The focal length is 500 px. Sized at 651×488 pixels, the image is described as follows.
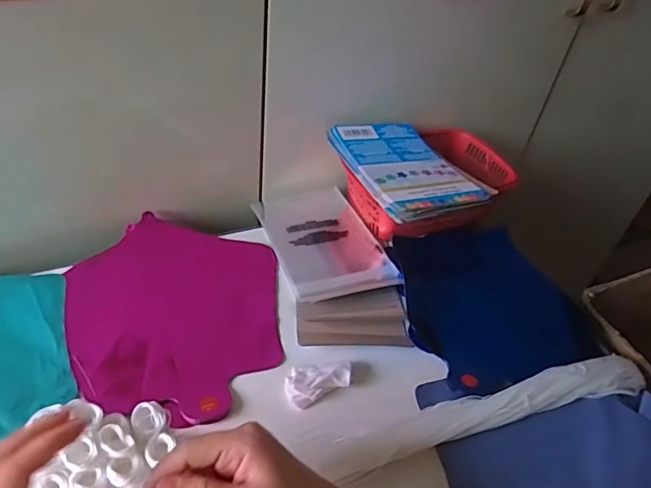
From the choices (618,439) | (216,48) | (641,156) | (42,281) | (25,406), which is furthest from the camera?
(641,156)

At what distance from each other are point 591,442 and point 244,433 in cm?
34.7

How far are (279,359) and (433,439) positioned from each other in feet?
0.516

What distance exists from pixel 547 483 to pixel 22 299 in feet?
1.699

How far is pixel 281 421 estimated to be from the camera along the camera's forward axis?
437mm

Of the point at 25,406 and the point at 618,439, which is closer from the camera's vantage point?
the point at 25,406

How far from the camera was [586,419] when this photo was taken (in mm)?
476

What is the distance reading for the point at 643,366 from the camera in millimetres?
570

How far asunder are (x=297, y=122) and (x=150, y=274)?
28.7 cm

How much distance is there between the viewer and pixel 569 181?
113.3 cm

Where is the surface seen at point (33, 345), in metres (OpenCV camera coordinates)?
(-0.267, 0.093, 0.461)

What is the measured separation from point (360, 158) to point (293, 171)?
13.8 cm

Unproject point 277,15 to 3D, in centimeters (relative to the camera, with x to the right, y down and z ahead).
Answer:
(-6.0, -28.3, 62.2)

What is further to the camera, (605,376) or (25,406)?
(605,376)

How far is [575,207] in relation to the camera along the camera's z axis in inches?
46.62

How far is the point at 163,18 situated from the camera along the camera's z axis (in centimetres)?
66.3

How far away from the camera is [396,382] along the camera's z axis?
476 millimetres

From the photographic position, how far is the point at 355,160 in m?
0.586

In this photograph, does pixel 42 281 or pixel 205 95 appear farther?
pixel 205 95

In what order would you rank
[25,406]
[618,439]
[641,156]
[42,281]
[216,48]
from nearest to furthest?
[25,406] < [618,439] < [42,281] < [216,48] < [641,156]

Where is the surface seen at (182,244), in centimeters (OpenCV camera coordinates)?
(-16.4, 0.1, 57.4)

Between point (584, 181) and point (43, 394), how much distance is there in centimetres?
111.3

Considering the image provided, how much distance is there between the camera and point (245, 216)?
70.7 centimetres
